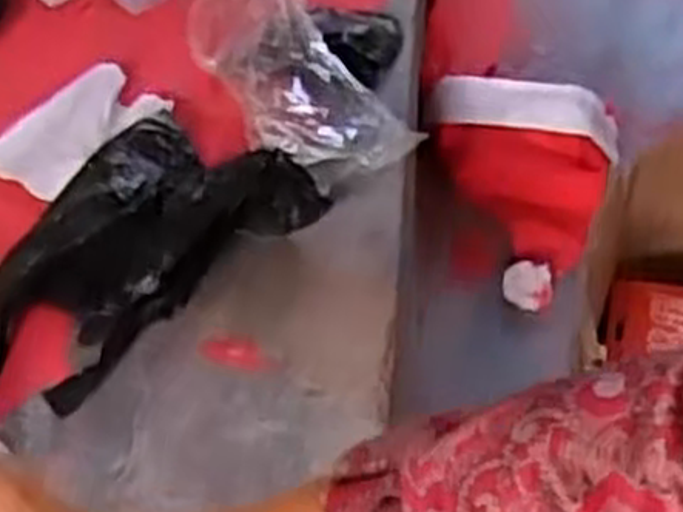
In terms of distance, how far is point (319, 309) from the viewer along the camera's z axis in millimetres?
820

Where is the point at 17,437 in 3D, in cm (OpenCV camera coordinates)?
(-20.7, 11.7, 76.0)

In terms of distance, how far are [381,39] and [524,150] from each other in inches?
7.75

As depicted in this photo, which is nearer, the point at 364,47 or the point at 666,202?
the point at 666,202

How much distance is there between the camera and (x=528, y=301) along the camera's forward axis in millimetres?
1061

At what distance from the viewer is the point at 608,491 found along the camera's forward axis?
1.083 feet

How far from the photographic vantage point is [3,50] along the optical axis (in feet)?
3.409

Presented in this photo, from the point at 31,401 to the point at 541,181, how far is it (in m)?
0.573

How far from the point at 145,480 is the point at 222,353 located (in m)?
0.112

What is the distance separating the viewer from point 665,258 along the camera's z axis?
32.75 inches

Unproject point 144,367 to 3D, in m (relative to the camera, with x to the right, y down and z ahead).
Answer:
(-0.132, 0.076, 0.798)

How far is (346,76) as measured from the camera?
98.5cm

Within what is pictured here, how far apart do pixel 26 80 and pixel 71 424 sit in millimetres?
389

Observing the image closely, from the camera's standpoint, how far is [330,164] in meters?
0.936

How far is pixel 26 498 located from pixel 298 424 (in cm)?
37.0

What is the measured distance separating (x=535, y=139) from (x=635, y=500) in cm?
84.6

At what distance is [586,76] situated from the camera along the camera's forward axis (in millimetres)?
1383

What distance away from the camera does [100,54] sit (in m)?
1.072

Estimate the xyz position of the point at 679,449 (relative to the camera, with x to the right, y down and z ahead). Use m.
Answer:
(0.093, 0.054, 0.324)
